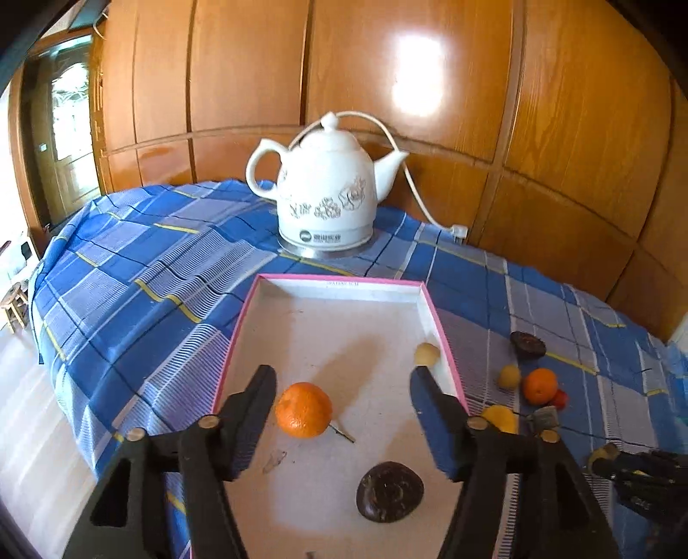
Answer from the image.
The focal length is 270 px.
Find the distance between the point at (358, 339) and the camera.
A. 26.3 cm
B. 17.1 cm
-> A
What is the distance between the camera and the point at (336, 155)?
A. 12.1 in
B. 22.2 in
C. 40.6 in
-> A
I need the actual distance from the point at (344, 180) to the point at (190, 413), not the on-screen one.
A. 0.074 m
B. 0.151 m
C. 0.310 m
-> C
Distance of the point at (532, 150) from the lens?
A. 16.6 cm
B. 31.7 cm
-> B
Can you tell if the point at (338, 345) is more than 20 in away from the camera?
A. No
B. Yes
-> A
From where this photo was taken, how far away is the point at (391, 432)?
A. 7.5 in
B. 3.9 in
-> A
